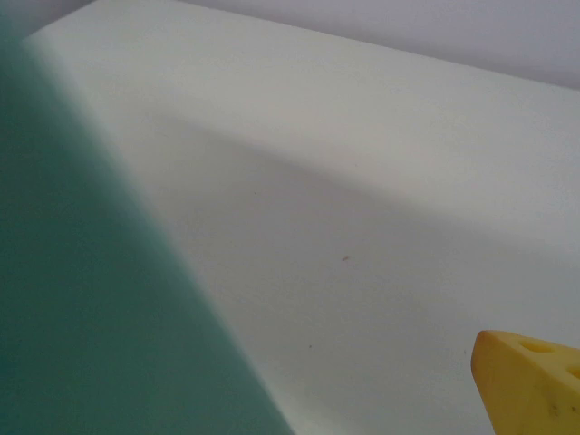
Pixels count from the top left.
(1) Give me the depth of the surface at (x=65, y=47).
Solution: about 19.5 in
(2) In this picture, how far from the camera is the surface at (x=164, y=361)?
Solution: about 9.0 in
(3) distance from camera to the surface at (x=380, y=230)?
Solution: about 11.0 in
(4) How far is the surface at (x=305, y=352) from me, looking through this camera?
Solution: about 8.9 in
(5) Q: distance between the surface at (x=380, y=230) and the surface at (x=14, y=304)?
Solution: about 11.0 in
